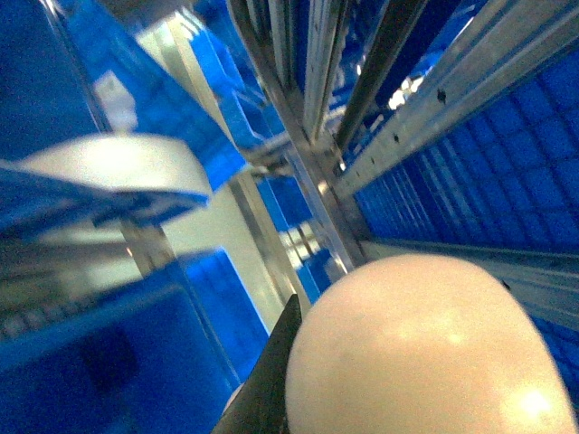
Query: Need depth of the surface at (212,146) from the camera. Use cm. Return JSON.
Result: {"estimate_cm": 66.4}
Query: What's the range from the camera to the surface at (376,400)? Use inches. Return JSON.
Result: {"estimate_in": 2.7}
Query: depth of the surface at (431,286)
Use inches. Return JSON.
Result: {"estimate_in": 3.1}
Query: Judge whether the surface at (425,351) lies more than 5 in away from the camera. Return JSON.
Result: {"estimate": false}
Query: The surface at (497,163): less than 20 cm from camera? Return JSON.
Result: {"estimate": false}
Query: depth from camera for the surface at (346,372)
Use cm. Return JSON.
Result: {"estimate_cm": 7.2}
